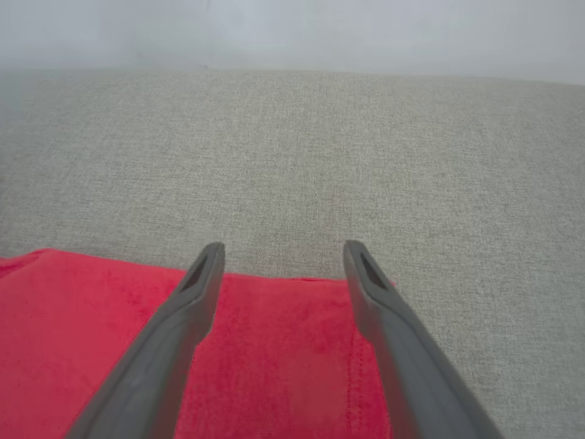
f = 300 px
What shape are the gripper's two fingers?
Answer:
Long and narrow with rounded tips.
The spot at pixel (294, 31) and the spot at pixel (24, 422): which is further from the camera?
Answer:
The spot at pixel (294, 31).
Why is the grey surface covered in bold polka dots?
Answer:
It isn't; it's plain grey.
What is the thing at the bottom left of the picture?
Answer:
A piece of red fabric.
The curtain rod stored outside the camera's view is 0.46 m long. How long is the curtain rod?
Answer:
The curtain rod is 0.46 m long.
